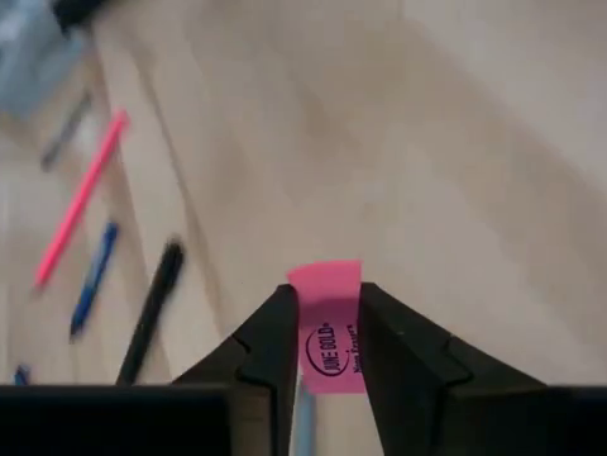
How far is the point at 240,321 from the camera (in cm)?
23.1

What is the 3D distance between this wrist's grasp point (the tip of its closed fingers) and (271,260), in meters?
0.132

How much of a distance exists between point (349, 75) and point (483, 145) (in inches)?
4.00

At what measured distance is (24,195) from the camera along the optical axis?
37.6 centimetres

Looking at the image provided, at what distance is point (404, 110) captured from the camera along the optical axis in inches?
9.60

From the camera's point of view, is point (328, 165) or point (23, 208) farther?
point (23, 208)

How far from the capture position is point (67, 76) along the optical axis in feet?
1.428

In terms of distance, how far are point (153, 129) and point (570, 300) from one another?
0.306 m

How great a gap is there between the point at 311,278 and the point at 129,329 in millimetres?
202

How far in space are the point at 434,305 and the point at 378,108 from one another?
12.4 cm

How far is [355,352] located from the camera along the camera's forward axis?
10.9 centimetres

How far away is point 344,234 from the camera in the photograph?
8.94 inches

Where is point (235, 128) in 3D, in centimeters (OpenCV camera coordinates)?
(-4.9, -7.2, 29.5)

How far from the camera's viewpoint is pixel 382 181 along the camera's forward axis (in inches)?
9.09

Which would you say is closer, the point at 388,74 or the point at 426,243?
the point at 426,243

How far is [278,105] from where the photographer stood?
0.287 meters

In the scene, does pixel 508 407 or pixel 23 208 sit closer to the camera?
pixel 508 407

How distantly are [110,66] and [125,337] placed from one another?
0.945 feet

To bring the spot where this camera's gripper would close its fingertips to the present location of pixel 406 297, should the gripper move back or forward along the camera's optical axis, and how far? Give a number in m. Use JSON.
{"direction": "forward", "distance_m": 0.092}

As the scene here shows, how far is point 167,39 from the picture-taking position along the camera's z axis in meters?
0.380

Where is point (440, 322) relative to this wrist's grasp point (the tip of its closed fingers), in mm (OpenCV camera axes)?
(57, 24, 81)

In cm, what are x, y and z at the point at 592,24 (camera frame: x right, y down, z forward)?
(15.0, -10.6, 21.9)

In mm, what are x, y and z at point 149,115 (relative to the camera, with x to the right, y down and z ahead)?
(-132, -96, 344)

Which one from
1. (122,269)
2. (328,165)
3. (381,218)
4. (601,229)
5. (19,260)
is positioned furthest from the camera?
(19,260)

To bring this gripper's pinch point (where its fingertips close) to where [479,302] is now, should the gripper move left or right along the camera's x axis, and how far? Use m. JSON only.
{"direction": "right", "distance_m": 0.074}

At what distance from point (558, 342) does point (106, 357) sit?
250 millimetres

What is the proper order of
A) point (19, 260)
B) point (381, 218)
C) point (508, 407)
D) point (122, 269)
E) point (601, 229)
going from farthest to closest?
point (19, 260) → point (122, 269) → point (381, 218) → point (601, 229) → point (508, 407)
